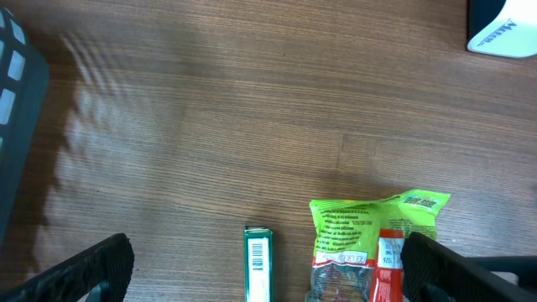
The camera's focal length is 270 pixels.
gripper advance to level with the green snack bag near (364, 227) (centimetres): 12
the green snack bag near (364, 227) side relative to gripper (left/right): right
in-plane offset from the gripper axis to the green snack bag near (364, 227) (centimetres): right: 9 / down: 9
